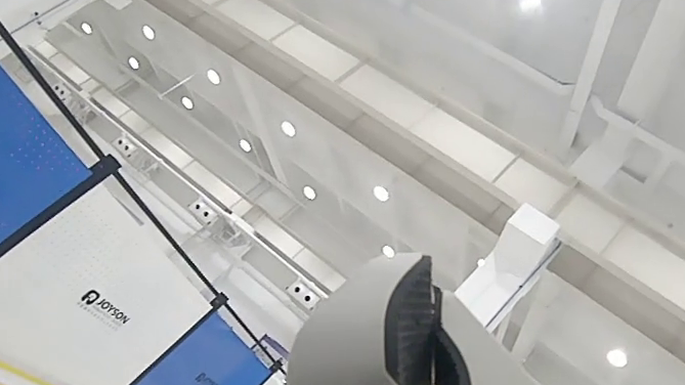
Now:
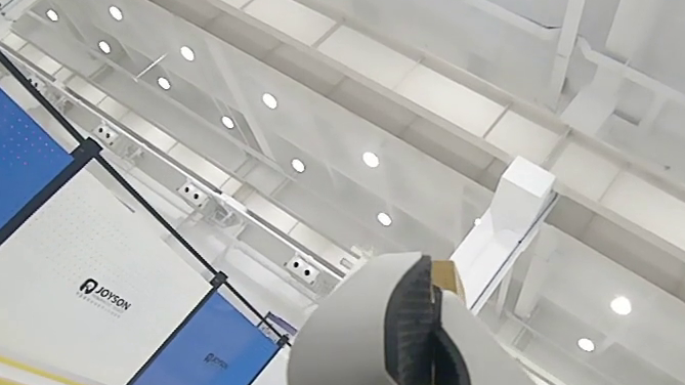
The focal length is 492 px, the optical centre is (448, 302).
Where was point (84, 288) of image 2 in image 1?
[86, 298]
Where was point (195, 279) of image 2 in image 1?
[195, 297]
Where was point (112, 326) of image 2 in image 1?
[108, 338]
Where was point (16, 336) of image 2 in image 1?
[13, 339]
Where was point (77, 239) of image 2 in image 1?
[85, 249]
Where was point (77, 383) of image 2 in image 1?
out of view
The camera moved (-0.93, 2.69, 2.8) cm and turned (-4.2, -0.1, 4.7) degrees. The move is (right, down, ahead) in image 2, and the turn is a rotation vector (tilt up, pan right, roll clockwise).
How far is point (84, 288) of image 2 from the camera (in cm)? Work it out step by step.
Same point in image 1: (86, 298)
Lens distortion: too large to triangulate
Estimated depth ≈ 259.9 cm
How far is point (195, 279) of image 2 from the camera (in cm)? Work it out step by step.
Same point in image 1: (195, 297)
Lens distortion: small
Corrected for the turn = (195, 297) rotated by (4.2, 0.1, -4.7) degrees = (195, 282)
Shift in y = 282 - 279 = 3 px, too small to triangulate
Estimated depth ≈ 331.9 cm
